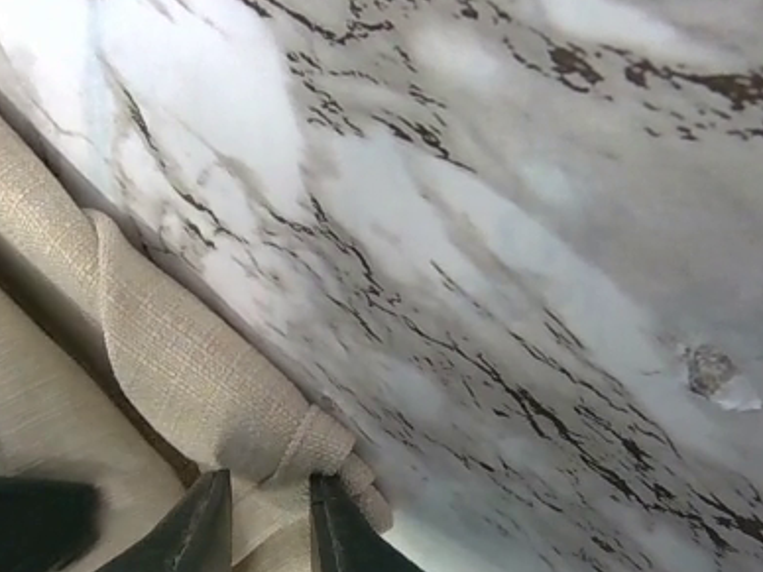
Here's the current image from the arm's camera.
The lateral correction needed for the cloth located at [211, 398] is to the left.
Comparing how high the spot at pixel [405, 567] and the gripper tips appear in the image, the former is lower.
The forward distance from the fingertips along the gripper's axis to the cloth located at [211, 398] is 1 centimeter.
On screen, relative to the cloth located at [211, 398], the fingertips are lower.
